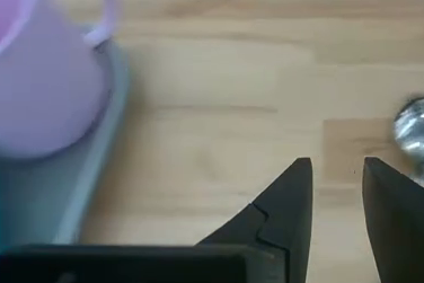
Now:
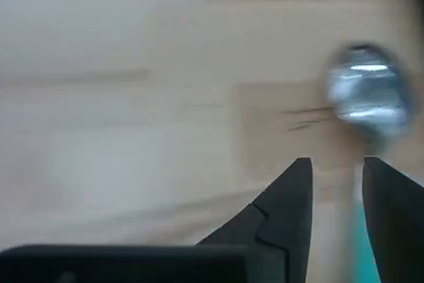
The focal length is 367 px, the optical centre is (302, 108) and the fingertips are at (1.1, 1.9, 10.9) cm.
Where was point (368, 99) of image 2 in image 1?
[420, 134]
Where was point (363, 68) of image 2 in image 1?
[420, 111]
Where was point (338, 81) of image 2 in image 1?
[400, 121]
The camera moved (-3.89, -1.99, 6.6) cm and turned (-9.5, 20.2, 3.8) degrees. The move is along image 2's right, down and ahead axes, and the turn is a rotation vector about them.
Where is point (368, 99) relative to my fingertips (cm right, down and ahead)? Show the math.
Same point in image 1: (420, 134)
Lens distortion: small
Without the rotation = (420, 134) rotated by (9.5, -20.2, -3.8) degrees = (286, 69)
Shift in x = 286 − 368 = -82 px
Pixels from centre = 286 − 302 = -16 px
Depth = (focal length × move right − pixels from centre × move ahead) / shift = (367 × (-3.89) − (-16) × 6.6) / (-82) = (-1427.63 − (-105.6)) / (-82) = -1322.03 / (-82) = 16.1 cm
Right of the camera = (x − centre x) × depth / focal length = (368 − 302) × 16.1 / 367 = 2.9 cm
Down from the camera = (y − centre y) × depth / focal length = (99 − 108) × 16.1 / 367 = -0.4 cm
From the fingertips = (right, down, depth) − fingertips = (2.9, -0.4, 16.1) − (1.1, 1.9, 10.9) = (1.8, -2.3, 5.2) cm
Is that point where the fingertips would close? no
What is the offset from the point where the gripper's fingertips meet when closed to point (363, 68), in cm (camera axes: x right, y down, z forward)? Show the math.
Same point in image 1: (420, 111)
Lens distortion: small
Without the rotation = (420, 111) rotated by (9.5, -20.2, -3.8) degrees = (285, 47)
Shift in x = 285 − 363 = -78 px
Pixels from centre = 285 − 302 = -17 px
Depth = (focal length × move right − pixels from centre × move ahead) / shift = (367 × (-3.89) − (-17) × 6.6) / (-78) = (-1427.63 − (-112.2)) / (-78) = -1315.43 / (-78) = 16.9 cm
Right of the camera = (x − centre x) × depth / focal length = (363 − 302) × 16.9 / 367 = 2.8 cm
Down from the camera = (y − centre y) × depth / focal length = (68 − 108) × 16.9 / 367 = -1.8 cm
From the fingertips = (right, down, depth) − fingertips = (2.8, -1.8, 16.9) − (1.1, 1.9, 10.9) = (1.7, -3.7, 6.0) cm
Is that point where the fingertips would close? no
